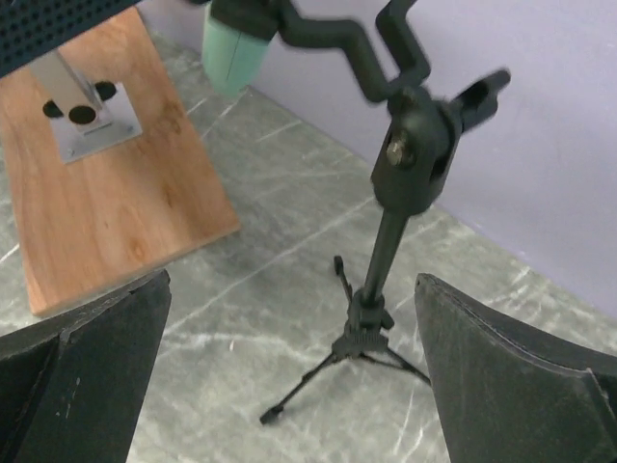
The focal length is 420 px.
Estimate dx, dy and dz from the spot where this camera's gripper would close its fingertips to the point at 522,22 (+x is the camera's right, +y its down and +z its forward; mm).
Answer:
(147, -155, 123)

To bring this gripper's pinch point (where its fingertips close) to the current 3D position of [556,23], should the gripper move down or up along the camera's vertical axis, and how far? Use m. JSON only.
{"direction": "up", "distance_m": 0.148}

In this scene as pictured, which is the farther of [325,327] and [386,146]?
[325,327]

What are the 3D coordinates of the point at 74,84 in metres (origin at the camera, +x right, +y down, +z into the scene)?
(-0.239, -0.150, 0.422)

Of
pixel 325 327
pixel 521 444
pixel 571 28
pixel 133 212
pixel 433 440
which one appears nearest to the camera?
pixel 521 444

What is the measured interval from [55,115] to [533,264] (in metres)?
0.55

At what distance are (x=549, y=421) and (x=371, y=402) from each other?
330 millimetres

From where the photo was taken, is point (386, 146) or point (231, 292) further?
point (231, 292)

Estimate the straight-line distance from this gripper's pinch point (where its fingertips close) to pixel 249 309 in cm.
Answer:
27.8

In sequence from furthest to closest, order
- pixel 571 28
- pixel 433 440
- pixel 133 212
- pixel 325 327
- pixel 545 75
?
pixel 133 212 → pixel 325 327 → pixel 433 440 → pixel 545 75 → pixel 571 28

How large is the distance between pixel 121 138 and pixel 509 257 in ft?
1.52

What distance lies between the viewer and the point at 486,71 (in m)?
0.32

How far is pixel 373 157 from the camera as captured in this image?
1.604ft

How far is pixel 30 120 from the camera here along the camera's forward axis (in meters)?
0.53

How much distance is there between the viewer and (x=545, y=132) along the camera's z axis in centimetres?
31.7

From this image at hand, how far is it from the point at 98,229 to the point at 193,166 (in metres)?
0.12

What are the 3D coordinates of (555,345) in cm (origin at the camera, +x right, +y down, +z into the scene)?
(4.9, 2.3, 8.3)

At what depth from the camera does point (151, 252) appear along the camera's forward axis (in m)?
0.43

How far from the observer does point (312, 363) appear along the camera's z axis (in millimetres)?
390

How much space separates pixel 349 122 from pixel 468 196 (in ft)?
0.51

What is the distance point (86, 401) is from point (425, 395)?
1.109 feet

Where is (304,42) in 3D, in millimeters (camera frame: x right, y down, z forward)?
(-1, -50, 111)

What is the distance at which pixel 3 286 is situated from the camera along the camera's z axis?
0.43m

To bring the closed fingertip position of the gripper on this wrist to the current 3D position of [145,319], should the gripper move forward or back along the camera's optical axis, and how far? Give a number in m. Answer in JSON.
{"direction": "back", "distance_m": 0.024}

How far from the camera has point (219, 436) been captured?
362 mm

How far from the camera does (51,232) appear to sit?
44.8cm

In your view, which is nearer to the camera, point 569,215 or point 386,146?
point 386,146
